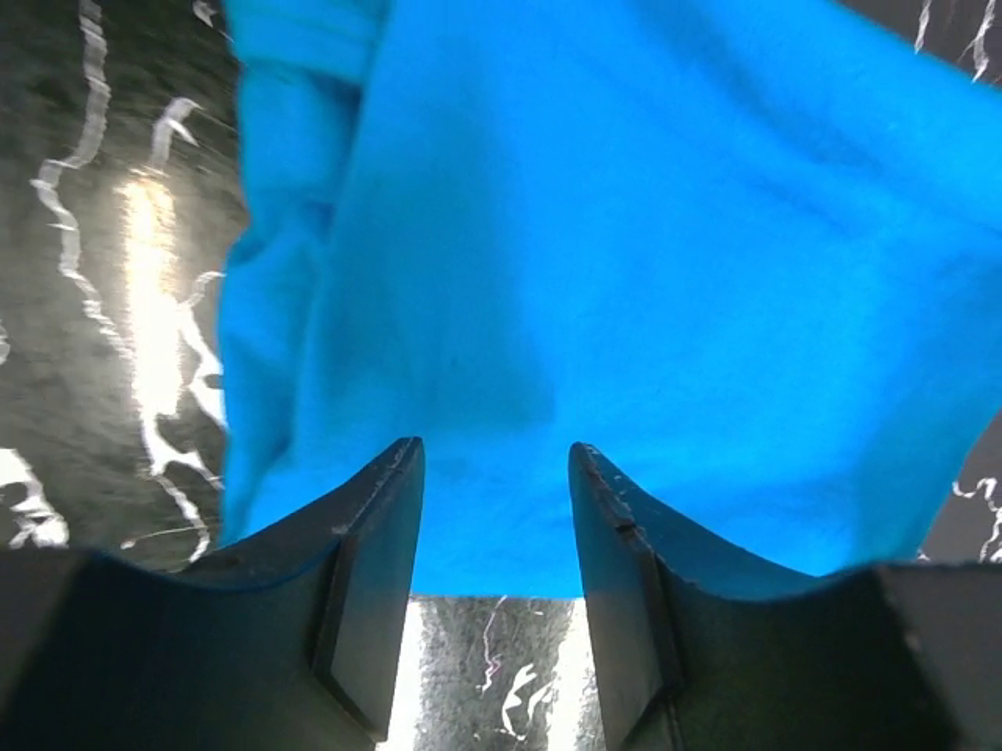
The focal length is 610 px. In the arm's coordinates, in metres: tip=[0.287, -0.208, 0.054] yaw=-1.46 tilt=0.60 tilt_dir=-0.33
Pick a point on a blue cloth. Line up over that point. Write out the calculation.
Blue cloth: at (683, 235)
Where the gripper would land: (480, 435)
Error right in the picture ≈ 0.052 m
Error up in the picture ≈ 0.053 m
Picture right, in the arm's axes = (cos(yaw), sin(yaw)) = (cos(-1.46), sin(-1.46)) = (0.111, -0.994)
Picture up, in the arm's axes = (-sin(yaw), cos(yaw)) = (0.994, 0.111)
Move = error right × picture right + error up × picture up = 0.052 × (0.111, -0.994) + 0.053 × (0.994, 0.111) = (0.058, -0.046) m
Target = tip + move = (0.287, -0.208) + (0.058, -0.046) = (0.345, -0.254) m
Distance to move = √(0.058² + (-0.046)²) = 0.074 m
Lined up already (within 0.02 m)? 0.074 ≥ 0.02, so no
